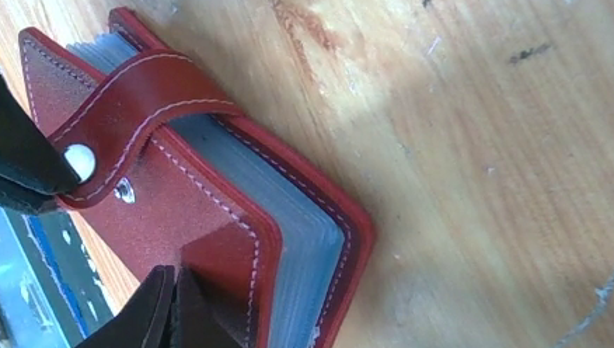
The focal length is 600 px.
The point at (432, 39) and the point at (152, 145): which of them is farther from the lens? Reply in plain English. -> The more distant is the point at (152, 145).
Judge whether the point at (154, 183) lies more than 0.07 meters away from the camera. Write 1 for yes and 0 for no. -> 1
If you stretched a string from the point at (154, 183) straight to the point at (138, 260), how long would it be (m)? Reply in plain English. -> Looks like 0.035 meters.
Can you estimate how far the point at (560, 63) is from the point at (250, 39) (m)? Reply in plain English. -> Somewhere around 0.067 meters.
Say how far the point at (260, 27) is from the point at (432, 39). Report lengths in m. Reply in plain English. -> Looks like 0.043 meters.
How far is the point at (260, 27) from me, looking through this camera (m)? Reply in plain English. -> Close to 0.132 meters.
